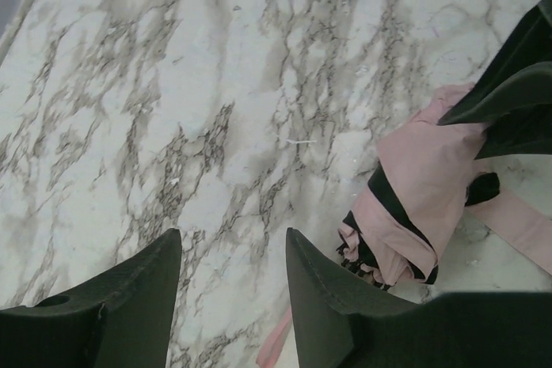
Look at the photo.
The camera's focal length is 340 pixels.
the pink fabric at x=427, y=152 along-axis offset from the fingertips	0.07 m.
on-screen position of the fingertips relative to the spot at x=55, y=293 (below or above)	Above.
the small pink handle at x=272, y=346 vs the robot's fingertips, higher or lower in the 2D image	Lower.
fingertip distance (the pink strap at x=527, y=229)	0.22 m.
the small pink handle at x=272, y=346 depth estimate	0.27 m.
